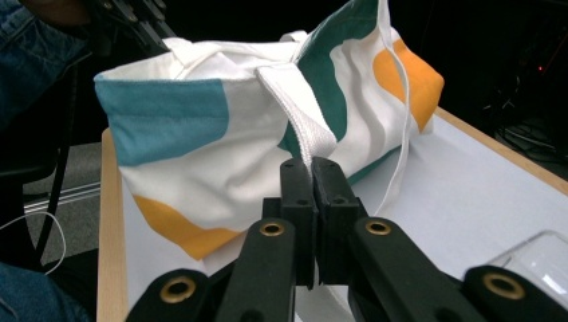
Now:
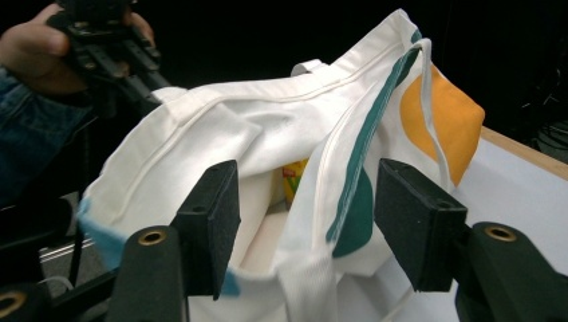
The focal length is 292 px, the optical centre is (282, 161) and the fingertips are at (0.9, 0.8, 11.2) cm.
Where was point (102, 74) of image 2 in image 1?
[117, 15]
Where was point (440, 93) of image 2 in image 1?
[406, 60]
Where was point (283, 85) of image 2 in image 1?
[273, 47]
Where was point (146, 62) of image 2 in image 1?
[154, 11]
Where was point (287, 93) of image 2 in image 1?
[276, 53]
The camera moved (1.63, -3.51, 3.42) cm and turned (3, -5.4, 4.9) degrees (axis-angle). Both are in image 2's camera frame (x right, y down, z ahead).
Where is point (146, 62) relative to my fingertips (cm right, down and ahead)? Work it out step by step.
Same point in image 1: (154, 11)
Lens distortion: small
Corrected for the turn = (154, 11) rotated by (-3, 5.4, -4.9) degrees = (177, 44)
Shift in x = 177 − 146 = 31 px
Pixels from centre = 177 − 282 = -105 px
Depth = (focal length × move right − pixels from centre × move ahead) ÷ shift = (292 × 1.63 − (-105) × 3.42) ÷ 31 = (475.96 − (-359.1)) ÷ 31 = 835.06 ÷ 31 = 26.9 cm
Right of the camera ≈ -12.7 cm
Down from the camera ≈ -9.2 cm
From the fingertips = (right, down, depth) − fingertips = (-12.7, -9.2, 26.9) − (0.9, 0.8, 11.2) = (-13.6, -10.0, 15.7) cm
Between the fingers? no
